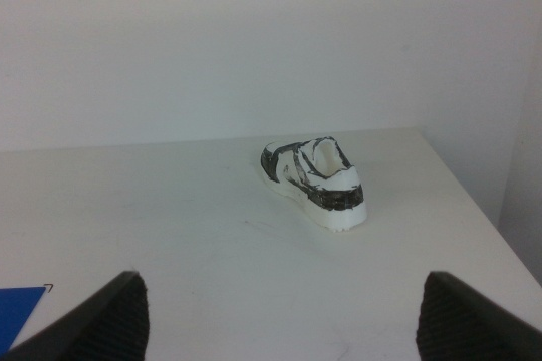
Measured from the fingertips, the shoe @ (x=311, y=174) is thirty-two centimetres away.
